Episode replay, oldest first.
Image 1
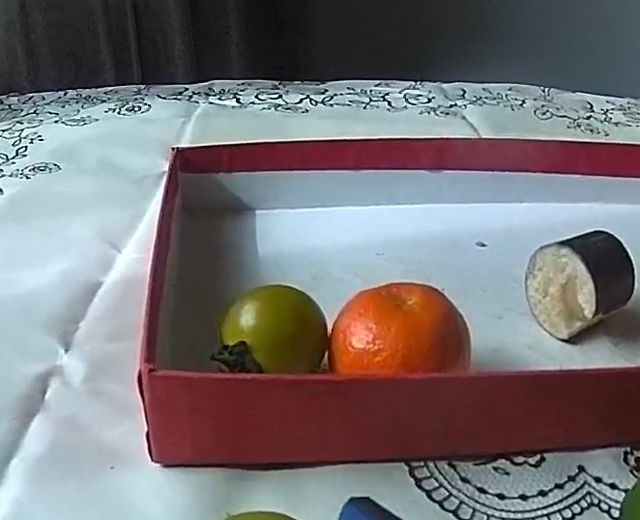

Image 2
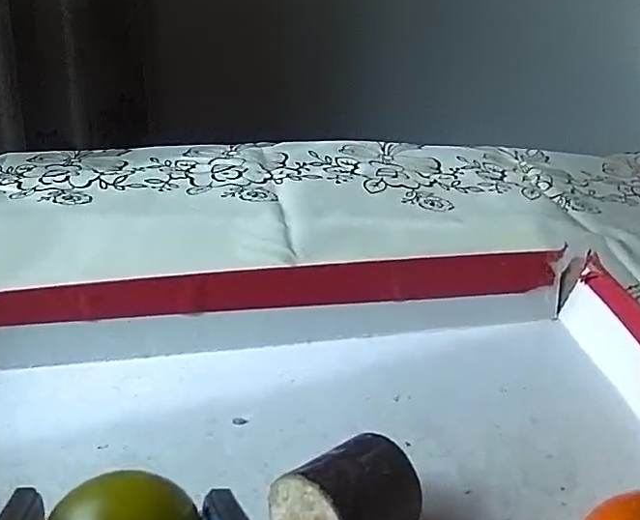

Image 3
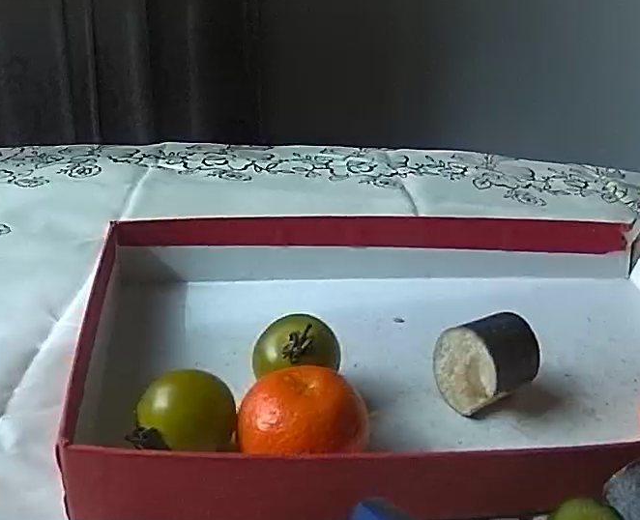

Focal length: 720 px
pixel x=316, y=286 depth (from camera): 37.2 centimetres
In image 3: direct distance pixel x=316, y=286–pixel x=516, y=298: 11.0 centimetres
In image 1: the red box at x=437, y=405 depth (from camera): 19.2 centimetres
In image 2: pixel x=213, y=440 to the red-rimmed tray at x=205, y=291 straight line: 6.5 centimetres
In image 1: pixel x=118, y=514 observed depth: 17.9 centimetres
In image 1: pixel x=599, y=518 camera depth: 18.7 centimetres
